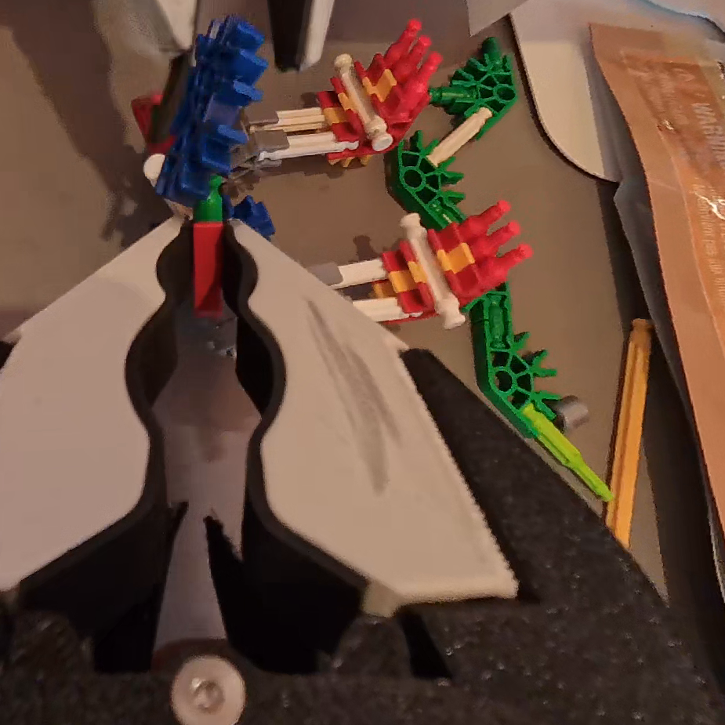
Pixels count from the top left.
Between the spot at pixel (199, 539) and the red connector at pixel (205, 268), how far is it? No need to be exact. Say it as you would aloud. eighty-three millimetres
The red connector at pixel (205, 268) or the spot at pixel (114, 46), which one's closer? the red connector at pixel (205, 268)
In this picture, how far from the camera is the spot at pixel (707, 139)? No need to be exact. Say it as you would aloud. two hundred fifty-two millimetres
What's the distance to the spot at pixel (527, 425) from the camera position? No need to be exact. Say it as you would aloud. two hundred thirteen millimetres
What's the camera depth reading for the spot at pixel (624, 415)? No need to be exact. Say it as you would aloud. two hundred thirty millimetres
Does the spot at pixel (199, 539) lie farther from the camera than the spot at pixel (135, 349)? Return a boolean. true
